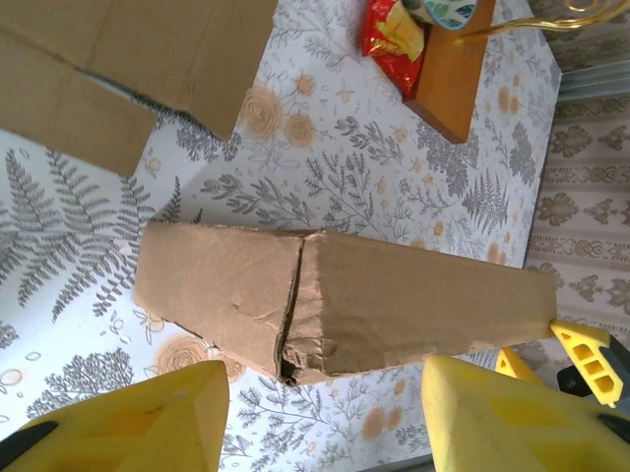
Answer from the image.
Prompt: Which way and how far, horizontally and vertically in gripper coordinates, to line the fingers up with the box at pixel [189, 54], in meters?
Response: In the gripper frame, pointing the fingers straight at the box at pixel [189, 54] calls for a shift of 0.081 meters to the left and 0.070 meters up.

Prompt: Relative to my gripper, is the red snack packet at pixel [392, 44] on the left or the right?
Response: The answer is right.

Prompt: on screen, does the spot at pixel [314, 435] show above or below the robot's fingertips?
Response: The spot at pixel [314, 435] appears below the robot's fingertips in the picture.

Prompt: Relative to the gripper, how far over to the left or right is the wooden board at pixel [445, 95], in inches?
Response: 5.6 inches to the right or so.

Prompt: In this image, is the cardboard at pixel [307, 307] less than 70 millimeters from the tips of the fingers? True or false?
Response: True.

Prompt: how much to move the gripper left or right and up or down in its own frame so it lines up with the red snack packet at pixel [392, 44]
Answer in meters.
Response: Move the gripper 0.066 meters to the right and 0.078 meters up.

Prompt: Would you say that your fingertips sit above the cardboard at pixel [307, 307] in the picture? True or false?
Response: False.

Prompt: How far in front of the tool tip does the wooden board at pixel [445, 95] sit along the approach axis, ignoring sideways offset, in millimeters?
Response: Around 395 millimeters forward.

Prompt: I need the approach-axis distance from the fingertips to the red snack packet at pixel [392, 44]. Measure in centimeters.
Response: 32.9 centimeters or so.

